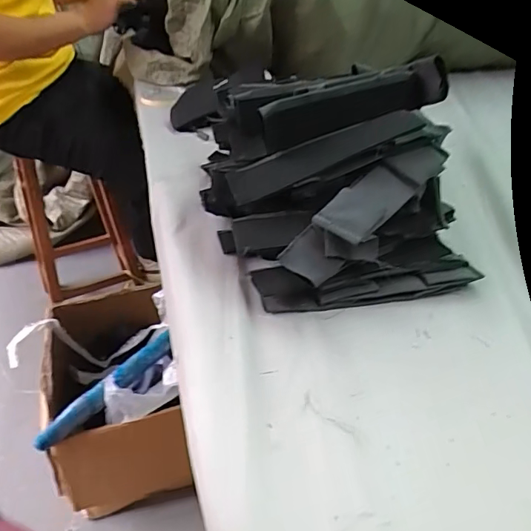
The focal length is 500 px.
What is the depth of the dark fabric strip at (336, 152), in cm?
47.2
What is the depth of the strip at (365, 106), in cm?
49.5
